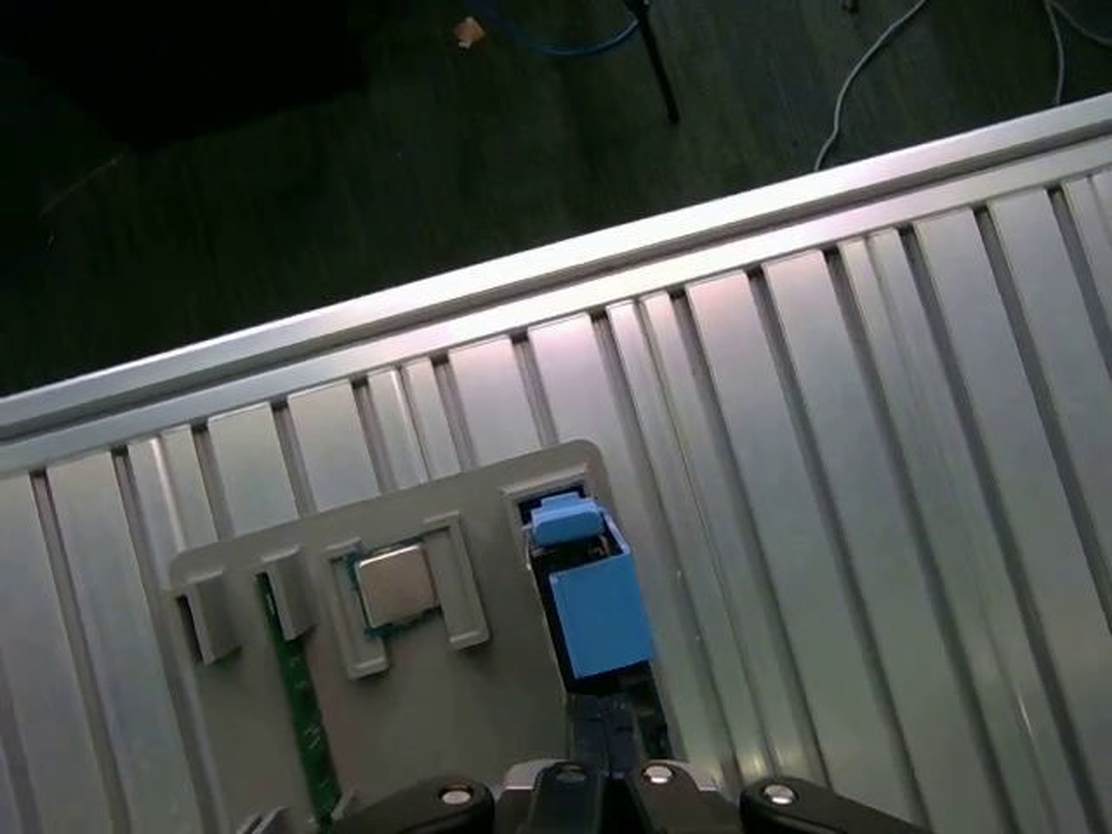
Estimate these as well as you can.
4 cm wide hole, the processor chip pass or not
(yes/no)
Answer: Yes
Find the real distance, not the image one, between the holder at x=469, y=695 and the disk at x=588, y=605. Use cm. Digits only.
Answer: 17.2
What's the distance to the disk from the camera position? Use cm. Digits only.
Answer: 16.6
